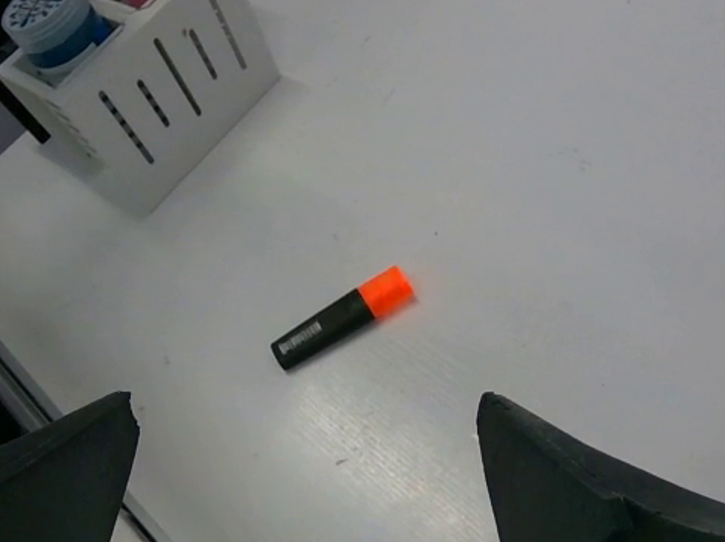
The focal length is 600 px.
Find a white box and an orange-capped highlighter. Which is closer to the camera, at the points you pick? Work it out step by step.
White box: at (184, 66), depth ≈ 49.5 cm
Orange-capped highlighter: at (386, 290), depth ≈ 40.6 cm
Compare the depths: 40.6 < 49.5
Closer to the camera: orange-capped highlighter
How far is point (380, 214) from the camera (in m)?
0.458
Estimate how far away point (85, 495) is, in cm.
12.0
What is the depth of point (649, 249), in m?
0.379
